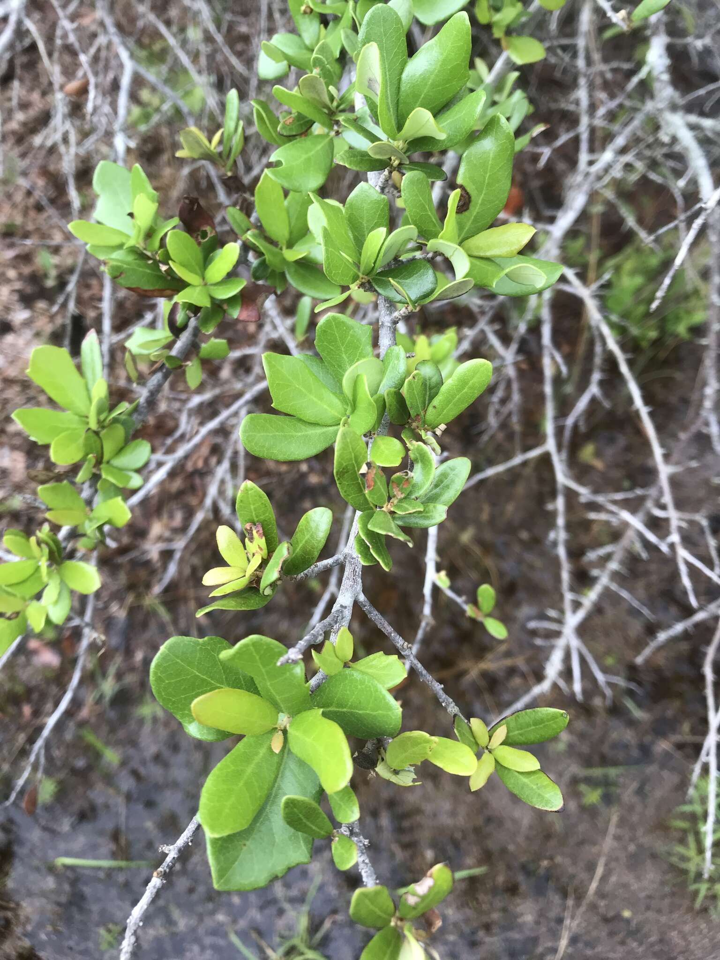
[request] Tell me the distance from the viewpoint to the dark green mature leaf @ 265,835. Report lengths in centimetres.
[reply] 18.7
